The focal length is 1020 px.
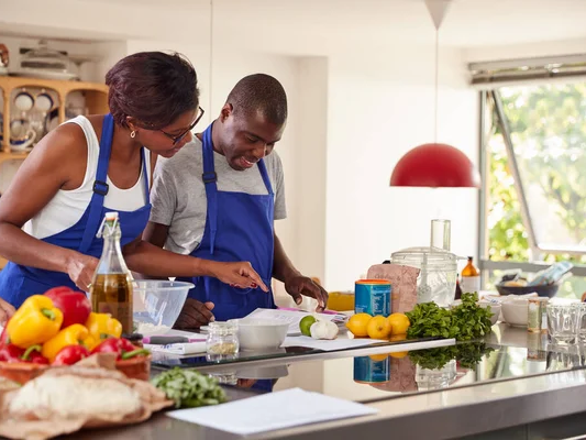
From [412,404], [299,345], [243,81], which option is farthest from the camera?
[243,81]

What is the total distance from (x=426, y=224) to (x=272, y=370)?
698 cm

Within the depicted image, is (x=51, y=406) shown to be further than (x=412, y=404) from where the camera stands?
No

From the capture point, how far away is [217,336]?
2.44 m

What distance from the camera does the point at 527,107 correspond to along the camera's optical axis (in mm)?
9461

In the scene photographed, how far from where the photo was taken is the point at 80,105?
24.7 feet

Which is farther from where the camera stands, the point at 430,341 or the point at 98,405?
the point at 430,341

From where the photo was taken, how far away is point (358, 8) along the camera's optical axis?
6931mm

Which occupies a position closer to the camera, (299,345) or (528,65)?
(299,345)

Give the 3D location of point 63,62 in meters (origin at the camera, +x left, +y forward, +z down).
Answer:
(1.59, 7.07, -1.09)

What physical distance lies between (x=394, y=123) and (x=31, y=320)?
7154 millimetres

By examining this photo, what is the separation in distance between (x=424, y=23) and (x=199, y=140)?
15.1 feet

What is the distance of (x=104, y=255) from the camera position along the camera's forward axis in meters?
2.20

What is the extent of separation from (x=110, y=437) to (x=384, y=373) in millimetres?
834

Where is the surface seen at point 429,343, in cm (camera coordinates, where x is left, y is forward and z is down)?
(-37, 280, 34)

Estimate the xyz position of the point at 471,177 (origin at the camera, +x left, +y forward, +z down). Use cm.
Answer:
(-101, 577, -24)

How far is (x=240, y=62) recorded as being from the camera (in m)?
8.06

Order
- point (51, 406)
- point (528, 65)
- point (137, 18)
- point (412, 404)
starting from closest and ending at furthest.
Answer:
point (51, 406)
point (412, 404)
point (137, 18)
point (528, 65)

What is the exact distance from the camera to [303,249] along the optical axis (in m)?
8.51

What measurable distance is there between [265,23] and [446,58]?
2.17m

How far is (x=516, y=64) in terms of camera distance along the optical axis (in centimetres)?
909

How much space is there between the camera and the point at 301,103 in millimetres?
8477

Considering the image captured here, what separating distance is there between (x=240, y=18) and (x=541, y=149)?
349 centimetres
